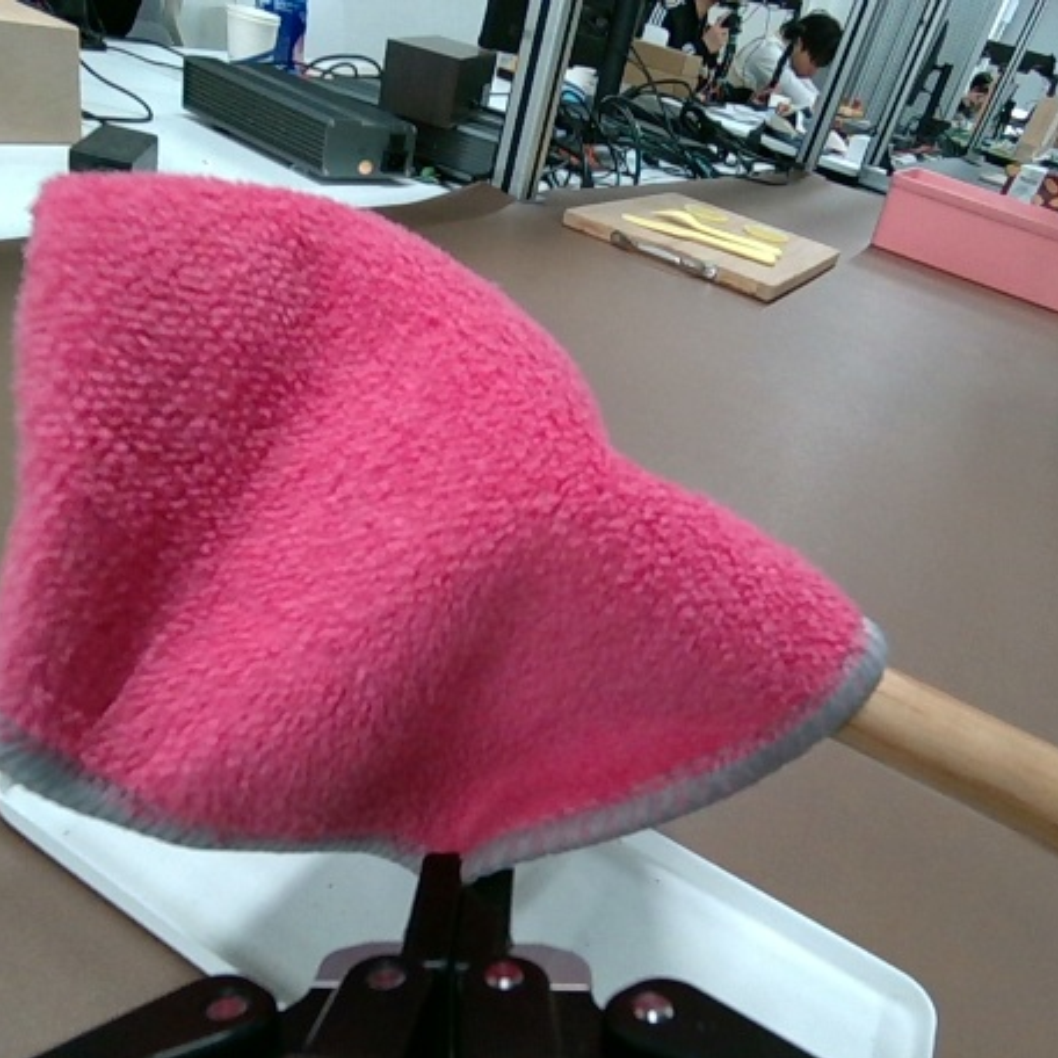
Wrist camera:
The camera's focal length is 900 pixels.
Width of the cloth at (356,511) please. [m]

0.116

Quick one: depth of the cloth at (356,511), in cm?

13.1

